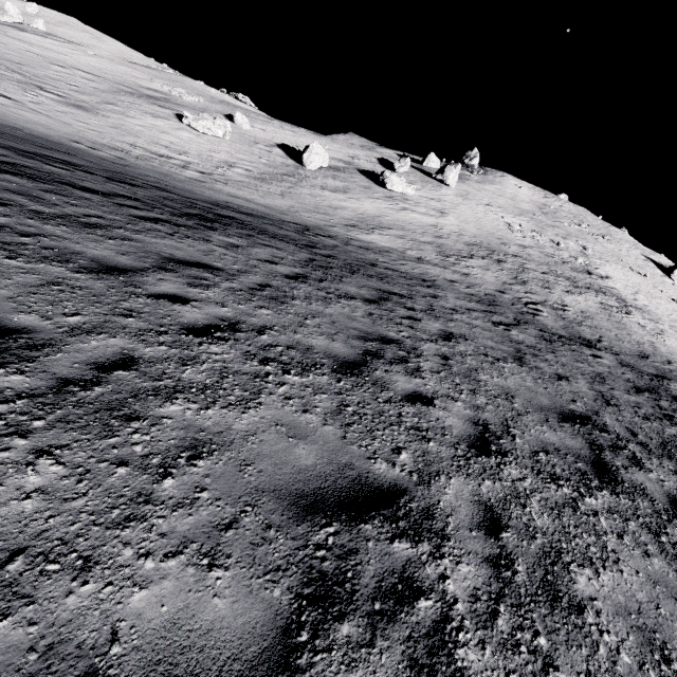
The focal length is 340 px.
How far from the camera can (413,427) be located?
4.38m

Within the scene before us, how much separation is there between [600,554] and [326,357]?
393cm

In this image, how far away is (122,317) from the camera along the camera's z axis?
4.30 metres

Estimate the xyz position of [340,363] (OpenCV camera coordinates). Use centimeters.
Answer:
(2, 39, 529)

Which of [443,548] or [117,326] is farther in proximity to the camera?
[117,326]

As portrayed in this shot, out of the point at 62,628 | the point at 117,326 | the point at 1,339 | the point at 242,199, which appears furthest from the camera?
the point at 242,199

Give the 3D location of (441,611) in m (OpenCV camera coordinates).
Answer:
(0.73, 1.95, 2.41)

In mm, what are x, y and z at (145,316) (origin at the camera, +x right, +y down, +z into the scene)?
(-2575, -289, 4516)

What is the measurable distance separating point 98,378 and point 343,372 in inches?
117

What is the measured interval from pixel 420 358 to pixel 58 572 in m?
5.80

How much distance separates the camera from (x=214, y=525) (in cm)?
239

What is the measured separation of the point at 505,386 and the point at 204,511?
20.3 ft

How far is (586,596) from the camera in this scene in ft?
9.75

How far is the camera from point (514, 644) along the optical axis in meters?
2.38

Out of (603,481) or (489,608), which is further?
(603,481)

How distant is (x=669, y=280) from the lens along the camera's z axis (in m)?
43.4

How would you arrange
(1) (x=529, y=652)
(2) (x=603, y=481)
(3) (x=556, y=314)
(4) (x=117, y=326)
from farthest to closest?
1. (3) (x=556, y=314)
2. (2) (x=603, y=481)
3. (4) (x=117, y=326)
4. (1) (x=529, y=652)

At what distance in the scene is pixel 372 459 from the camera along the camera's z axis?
3574 mm

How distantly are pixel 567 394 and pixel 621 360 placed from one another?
779cm

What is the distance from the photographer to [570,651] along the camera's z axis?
2.49 m

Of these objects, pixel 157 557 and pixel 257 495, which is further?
pixel 257 495

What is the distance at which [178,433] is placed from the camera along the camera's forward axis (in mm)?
3004

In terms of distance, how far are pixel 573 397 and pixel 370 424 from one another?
6.13 metres
